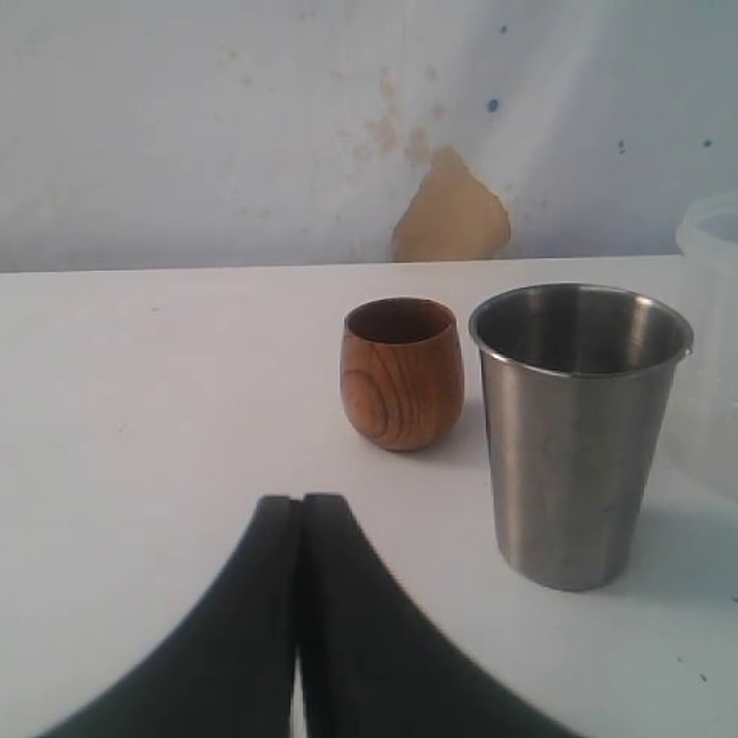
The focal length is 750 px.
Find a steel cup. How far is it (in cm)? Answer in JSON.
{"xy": [575, 431], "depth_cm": 30.4}
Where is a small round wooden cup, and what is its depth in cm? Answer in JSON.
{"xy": [402, 372], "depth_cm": 42.1}
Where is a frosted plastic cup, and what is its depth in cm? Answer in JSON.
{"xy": [737, 354], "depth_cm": 36.5}
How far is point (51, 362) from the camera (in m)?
0.600
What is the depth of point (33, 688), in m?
0.327
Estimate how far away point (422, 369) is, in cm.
42.1
